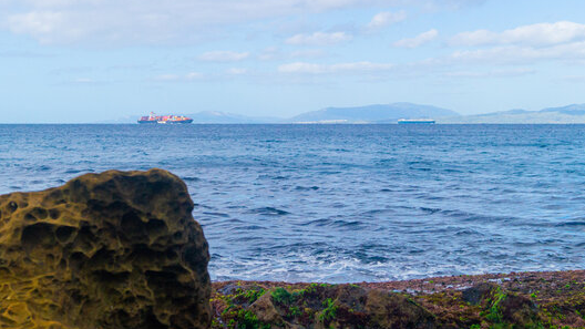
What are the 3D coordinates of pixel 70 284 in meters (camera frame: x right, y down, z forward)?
(-1.60, 0.86, 3.79)

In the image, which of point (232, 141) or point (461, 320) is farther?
point (232, 141)

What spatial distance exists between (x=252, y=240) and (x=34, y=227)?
9.25 m

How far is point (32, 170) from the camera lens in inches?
1235

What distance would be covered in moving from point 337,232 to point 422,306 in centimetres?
851

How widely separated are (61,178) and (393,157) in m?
26.1

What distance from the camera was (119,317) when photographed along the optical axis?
4.02 metres

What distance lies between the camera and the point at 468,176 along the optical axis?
92.7 feet

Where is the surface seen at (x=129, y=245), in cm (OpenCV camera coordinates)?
(-131, 65, 422)

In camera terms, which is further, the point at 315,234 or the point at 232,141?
the point at 232,141

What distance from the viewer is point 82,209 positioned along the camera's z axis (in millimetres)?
4021

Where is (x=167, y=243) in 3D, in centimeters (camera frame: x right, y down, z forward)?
(-103, 65, 433)

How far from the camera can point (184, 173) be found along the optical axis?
29687 millimetres

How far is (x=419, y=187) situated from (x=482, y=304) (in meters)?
18.0

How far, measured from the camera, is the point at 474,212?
1687 cm

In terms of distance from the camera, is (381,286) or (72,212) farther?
(381,286)

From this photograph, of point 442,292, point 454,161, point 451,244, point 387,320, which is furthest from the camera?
point 454,161

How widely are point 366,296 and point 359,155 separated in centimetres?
4142

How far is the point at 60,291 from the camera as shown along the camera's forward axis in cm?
369

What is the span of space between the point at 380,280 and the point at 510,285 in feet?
8.94

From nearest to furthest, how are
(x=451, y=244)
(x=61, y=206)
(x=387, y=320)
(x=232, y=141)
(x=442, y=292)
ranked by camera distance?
(x=61, y=206), (x=387, y=320), (x=442, y=292), (x=451, y=244), (x=232, y=141)

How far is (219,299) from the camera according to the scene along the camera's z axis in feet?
19.9

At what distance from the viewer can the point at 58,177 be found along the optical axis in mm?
27495
